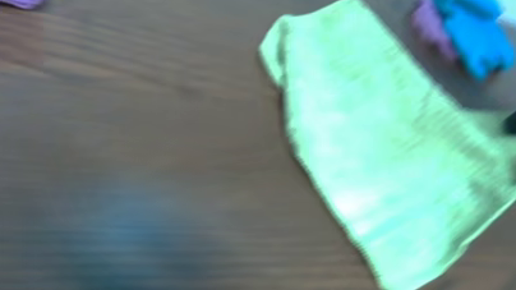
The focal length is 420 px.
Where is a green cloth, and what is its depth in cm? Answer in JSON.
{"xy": [418, 170], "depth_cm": 40.1}
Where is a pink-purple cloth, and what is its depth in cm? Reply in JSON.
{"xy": [425, 19], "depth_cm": 60.9}
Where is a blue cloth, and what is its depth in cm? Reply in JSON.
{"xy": [469, 7], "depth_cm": 60.9}
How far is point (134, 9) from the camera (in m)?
0.36
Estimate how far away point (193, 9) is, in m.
0.40
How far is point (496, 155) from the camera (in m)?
0.38
